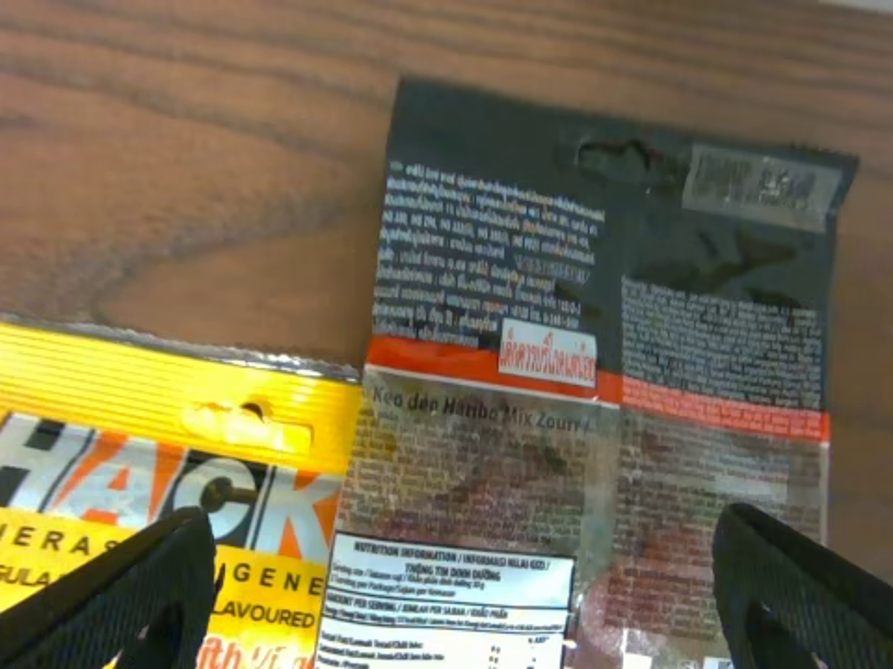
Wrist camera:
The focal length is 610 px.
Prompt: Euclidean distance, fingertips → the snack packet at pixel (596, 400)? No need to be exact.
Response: 2 in

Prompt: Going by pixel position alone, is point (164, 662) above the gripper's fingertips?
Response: no

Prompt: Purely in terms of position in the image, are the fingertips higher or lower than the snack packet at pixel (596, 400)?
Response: lower

